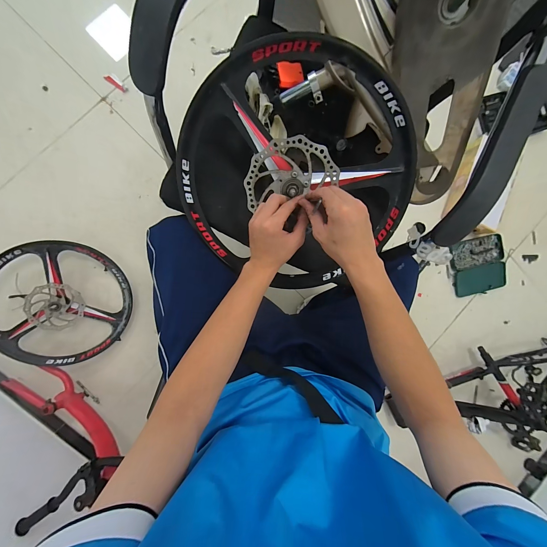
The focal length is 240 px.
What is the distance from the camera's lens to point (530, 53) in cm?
37.9

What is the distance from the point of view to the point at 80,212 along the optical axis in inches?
33.86

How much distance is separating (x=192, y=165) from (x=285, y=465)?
47.9 cm

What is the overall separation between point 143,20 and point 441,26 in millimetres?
402

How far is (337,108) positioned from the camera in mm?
511

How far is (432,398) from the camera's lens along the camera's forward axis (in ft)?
0.988

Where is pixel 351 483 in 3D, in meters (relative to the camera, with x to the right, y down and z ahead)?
(0.086, 0.232, 0.270)

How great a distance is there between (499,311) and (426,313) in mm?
363

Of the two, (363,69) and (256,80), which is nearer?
(363,69)

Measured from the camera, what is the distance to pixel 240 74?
38.0cm

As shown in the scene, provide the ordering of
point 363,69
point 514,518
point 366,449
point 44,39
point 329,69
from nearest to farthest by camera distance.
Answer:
point 514,518
point 366,449
point 363,69
point 329,69
point 44,39

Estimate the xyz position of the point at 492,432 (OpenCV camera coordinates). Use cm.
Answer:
(104.6, 76.3, 117.0)

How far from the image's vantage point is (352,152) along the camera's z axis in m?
0.521

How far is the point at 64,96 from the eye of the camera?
33.51 inches

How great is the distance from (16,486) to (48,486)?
88 millimetres

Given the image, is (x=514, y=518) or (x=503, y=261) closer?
(x=514, y=518)

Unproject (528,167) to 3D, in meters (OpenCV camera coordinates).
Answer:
(1.078, -0.449, 1.034)

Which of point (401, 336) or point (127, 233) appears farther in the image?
point (127, 233)

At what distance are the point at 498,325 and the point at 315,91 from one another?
1.315 meters

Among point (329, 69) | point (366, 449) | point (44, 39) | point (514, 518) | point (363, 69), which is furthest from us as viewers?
point (44, 39)

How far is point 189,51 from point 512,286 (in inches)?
66.52

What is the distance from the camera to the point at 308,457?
29.7cm

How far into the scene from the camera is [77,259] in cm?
88.7
